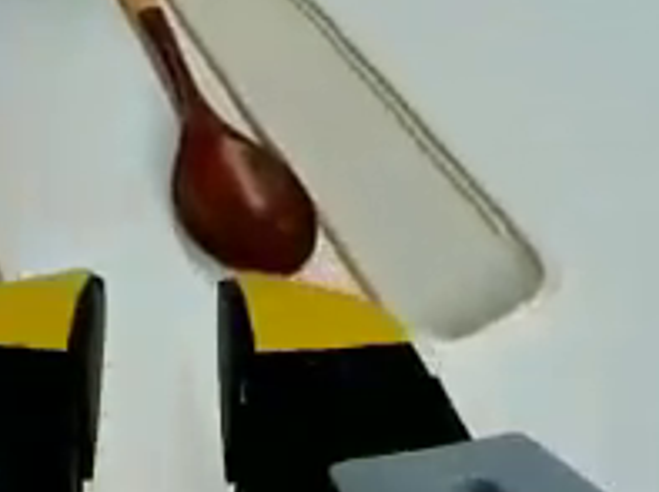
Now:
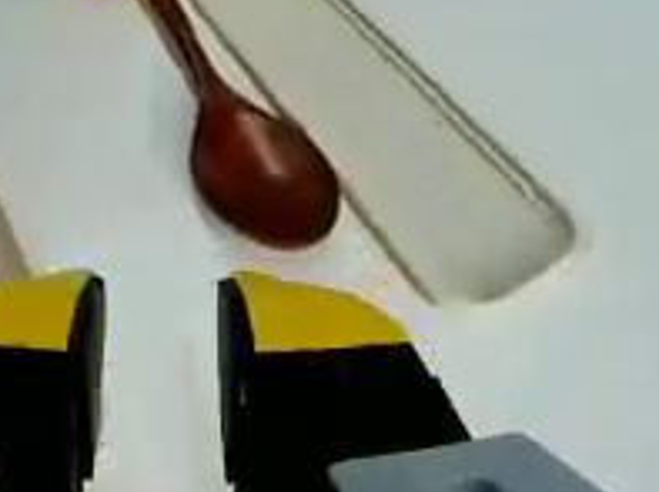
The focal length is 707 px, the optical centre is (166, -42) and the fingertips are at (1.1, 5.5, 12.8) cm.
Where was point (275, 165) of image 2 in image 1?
[256, 195]
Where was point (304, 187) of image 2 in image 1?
[283, 218]
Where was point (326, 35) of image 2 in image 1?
[312, 62]
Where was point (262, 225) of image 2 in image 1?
[240, 256]
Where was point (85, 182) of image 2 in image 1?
[68, 200]
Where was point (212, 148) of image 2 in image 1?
[194, 174]
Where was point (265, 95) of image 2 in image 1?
[249, 121]
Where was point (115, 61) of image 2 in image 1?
[102, 79]
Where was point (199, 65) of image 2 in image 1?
[183, 83]
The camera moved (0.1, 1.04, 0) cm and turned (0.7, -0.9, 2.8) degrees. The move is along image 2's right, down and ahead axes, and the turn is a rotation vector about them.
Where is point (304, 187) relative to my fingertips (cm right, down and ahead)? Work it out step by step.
Same point in image 1: (283, 218)
Lens distortion: too large to triangulate
Depth by eye ≈ 18.7 cm
Right of the camera ≈ 3.9 cm
Down from the camera ≈ 6.4 cm
Offset = (right, down, depth) − fingertips = (3.9, 6.4, 18.7) − (1.1, 5.5, 12.8) = (2.8, 0.9, 5.9) cm
Between the fingers? no
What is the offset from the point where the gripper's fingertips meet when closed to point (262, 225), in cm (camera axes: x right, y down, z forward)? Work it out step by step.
Same point in image 1: (240, 256)
Lens distortion: too large to triangulate
Depth by eye ≈ 18.1 cm
Right of the camera ≈ 2.6 cm
Down from the camera ≈ 7.3 cm
Offset = (right, down, depth) − fingertips = (2.6, 7.3, 18.1) − (1.1, 5.5, 12.8) = (1.5, 1.8, 5.3) cm
Between the fingers? no
